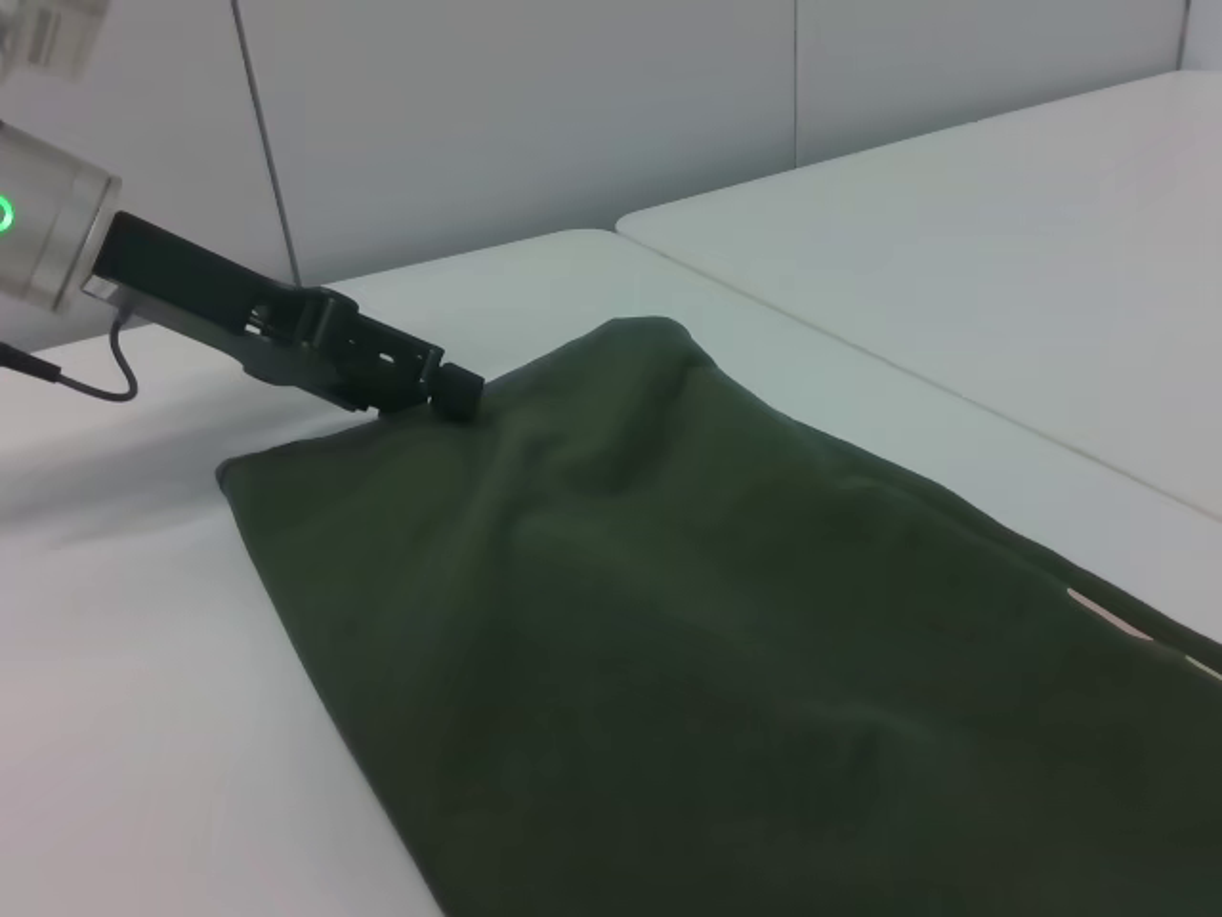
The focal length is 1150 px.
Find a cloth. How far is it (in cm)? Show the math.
Location: (652, 650)
Endpoints: (281, 618), (1163, 618)
Apparent size = 1163 - 281 = 882 px
True size ≈ 29.3 cm
Distance = focal length × true size / apparent size = 1150 × 29.3 / 882 = 38.2 cm
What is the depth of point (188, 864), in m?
0.32
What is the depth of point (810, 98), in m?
0.86
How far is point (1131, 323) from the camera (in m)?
0.57
